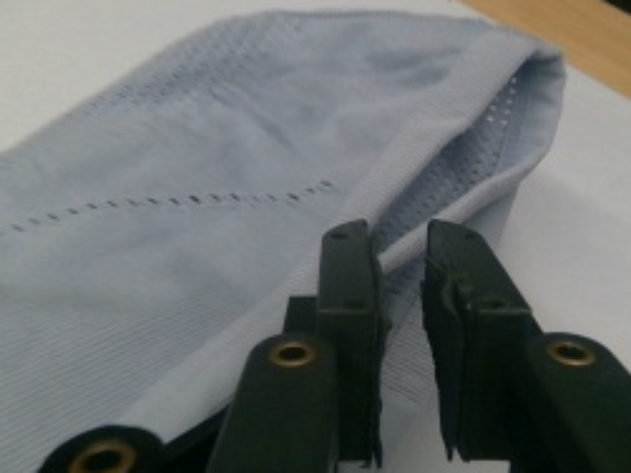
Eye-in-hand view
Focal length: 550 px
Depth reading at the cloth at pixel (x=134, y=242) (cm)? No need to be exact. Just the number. 17
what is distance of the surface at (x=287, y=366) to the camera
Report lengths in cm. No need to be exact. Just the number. 7
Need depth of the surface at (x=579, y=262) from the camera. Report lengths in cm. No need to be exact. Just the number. 18
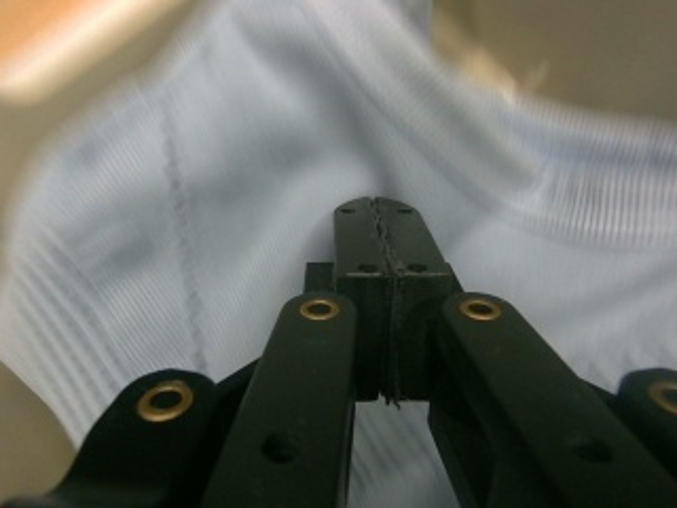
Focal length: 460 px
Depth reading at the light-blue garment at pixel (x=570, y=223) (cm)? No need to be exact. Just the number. 14
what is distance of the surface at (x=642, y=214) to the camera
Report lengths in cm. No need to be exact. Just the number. 14
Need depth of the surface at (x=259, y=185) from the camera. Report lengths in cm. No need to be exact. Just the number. 13
